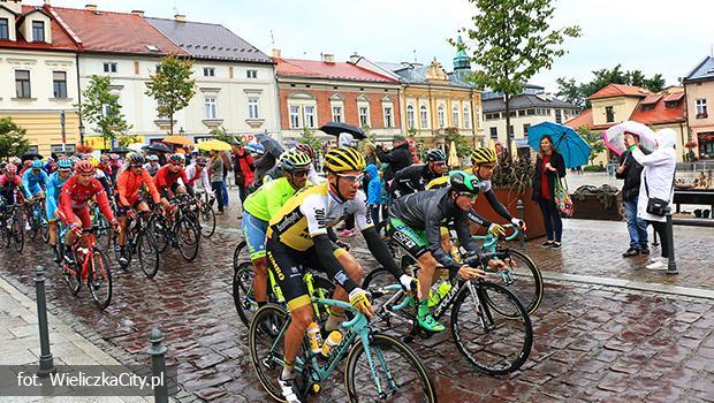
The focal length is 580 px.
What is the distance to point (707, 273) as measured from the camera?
8.20m

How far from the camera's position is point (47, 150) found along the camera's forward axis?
40344 mm

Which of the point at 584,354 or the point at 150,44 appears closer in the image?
the point at 584,354

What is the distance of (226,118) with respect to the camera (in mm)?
48812

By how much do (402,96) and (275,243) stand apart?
5821 cm

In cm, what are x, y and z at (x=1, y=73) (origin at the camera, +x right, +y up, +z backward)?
(-2402, 868, -3916)

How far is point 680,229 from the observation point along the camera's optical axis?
12.2 m

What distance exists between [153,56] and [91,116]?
34.1 ft

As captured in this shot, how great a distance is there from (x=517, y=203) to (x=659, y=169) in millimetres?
2611

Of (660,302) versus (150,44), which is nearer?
(660,302)

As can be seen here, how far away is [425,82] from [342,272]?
61718mm

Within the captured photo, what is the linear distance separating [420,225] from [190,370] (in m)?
2.77

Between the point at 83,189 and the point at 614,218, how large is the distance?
453 inches

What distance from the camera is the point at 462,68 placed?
76438mm

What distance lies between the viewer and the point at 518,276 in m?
6.80

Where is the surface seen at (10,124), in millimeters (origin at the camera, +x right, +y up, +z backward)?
(-20650, 4570, -34562)

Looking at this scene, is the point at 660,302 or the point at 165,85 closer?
the point at 660,302

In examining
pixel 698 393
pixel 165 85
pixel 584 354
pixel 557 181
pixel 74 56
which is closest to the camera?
pixel 698 393

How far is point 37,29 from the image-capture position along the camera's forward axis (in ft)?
134

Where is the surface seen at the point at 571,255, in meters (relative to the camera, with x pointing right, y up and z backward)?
(3.70, -0.92, -9.98)

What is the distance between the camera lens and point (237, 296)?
7.00 meters

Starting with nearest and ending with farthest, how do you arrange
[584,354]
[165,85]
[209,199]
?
[584,354] → [209,199] → [165,85]

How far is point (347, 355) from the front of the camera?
171 inches
